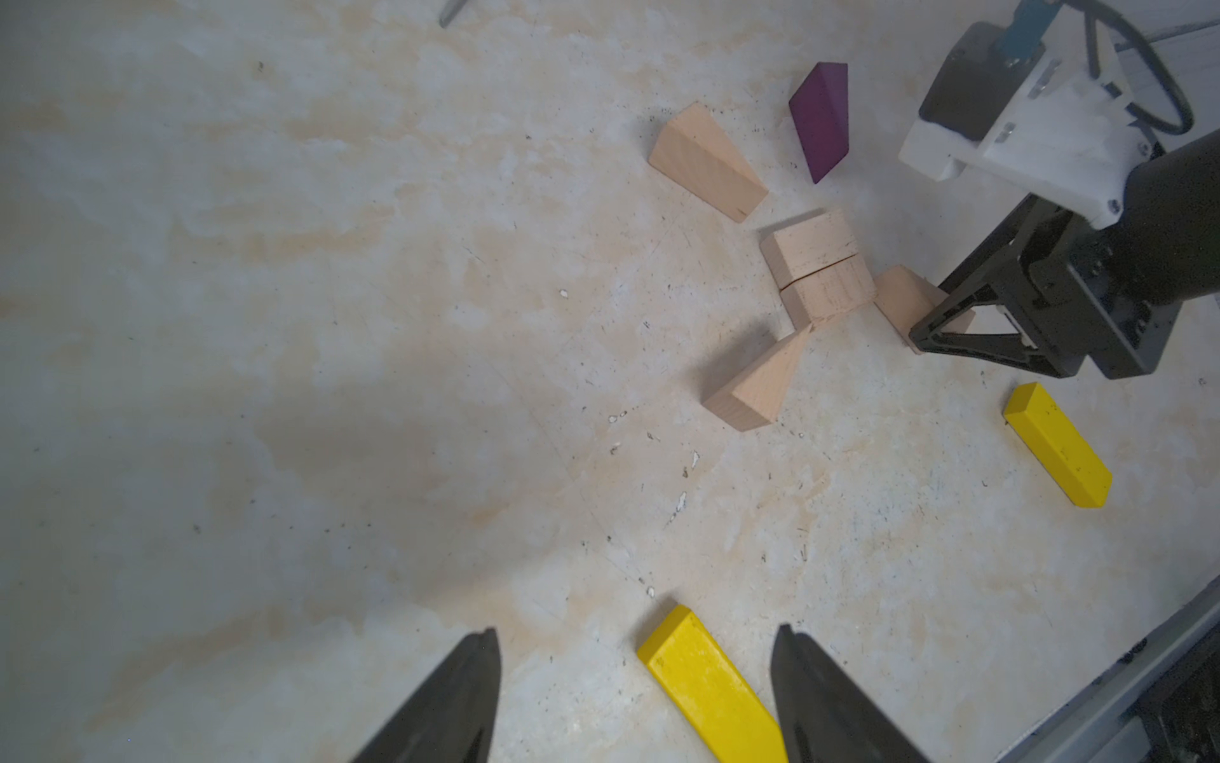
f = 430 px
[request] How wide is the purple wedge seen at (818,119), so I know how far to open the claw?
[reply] 32 millimeters
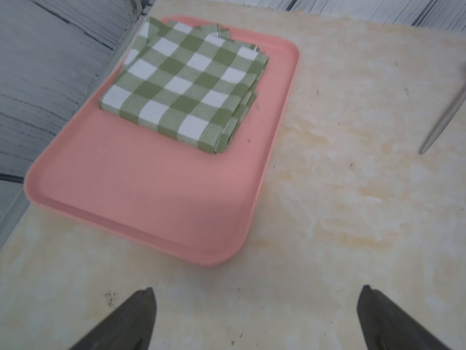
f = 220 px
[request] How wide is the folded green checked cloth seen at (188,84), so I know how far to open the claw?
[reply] 168 millimeters
